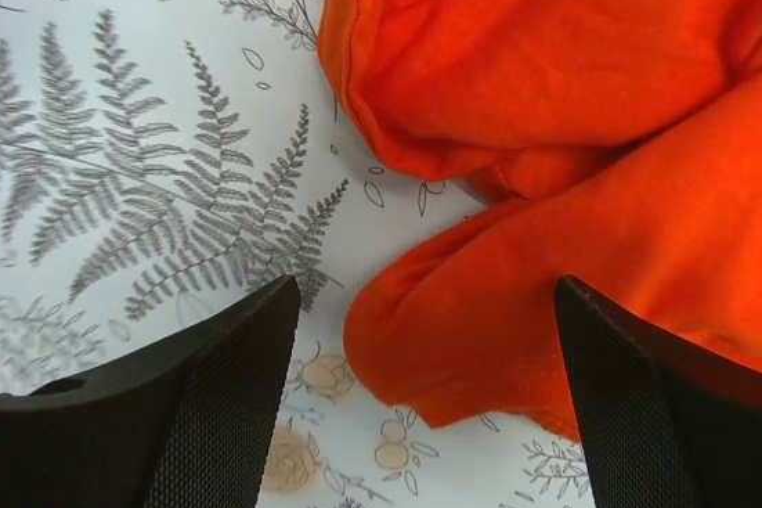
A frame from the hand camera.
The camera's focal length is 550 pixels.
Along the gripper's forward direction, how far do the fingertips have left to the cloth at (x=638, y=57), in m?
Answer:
That'd be 0.038 m.
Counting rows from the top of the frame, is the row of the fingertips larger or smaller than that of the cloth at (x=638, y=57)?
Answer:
The row number is larger for the fingertips.
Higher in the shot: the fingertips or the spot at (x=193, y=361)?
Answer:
In the shot, the fingertips appear higher than the spot at (x=193, y=361).
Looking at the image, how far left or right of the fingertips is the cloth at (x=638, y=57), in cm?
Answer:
Close to 5.4 cm to the right.
